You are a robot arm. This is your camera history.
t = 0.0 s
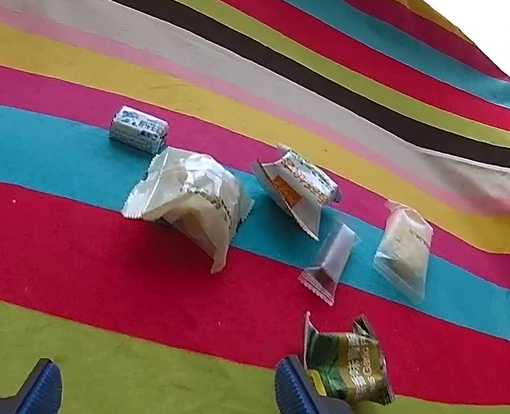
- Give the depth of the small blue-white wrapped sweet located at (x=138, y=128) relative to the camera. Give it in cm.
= 22.3
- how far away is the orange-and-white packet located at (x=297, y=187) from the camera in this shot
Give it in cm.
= 23.3
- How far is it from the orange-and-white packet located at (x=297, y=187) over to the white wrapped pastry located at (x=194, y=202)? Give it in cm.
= 7.4
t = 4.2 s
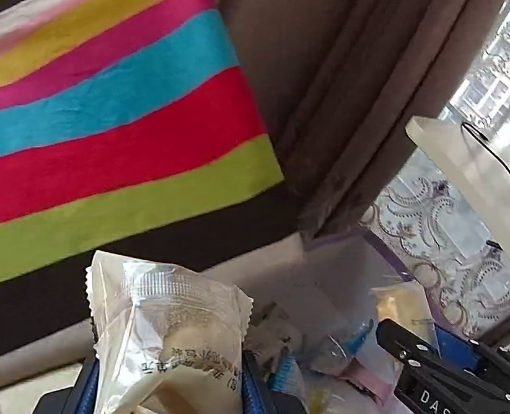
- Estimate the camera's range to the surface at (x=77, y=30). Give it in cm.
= 32.7
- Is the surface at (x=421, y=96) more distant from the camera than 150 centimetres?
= No.
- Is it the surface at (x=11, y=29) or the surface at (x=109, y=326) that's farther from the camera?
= surface at (x=11, y=29)
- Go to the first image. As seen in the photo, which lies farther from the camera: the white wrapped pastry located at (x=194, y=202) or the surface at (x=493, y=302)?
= surface at (x=493, y=302)
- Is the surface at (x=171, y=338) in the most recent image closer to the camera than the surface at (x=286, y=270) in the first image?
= Yes.
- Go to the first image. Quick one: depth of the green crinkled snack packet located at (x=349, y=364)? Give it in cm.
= 18.1
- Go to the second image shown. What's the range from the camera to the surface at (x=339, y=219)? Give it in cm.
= 91.1
